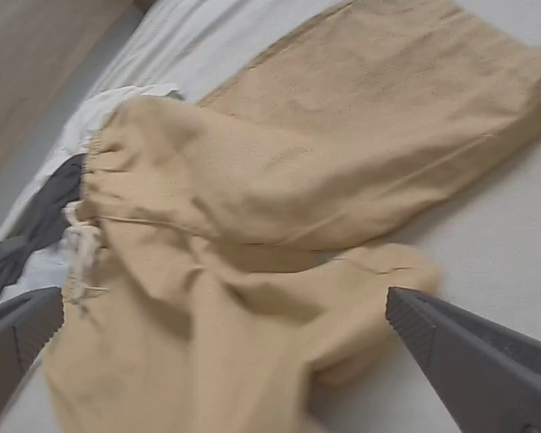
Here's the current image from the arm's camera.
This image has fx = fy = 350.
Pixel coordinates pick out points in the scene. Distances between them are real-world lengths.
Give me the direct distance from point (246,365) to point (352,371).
5.2cm

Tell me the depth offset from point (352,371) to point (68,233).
18.4cm

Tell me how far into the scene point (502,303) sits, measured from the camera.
14.1cm

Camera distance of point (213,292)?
21.1cm

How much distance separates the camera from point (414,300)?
9.3cm

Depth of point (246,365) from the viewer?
17.9cm

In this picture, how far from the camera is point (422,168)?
16.8cm

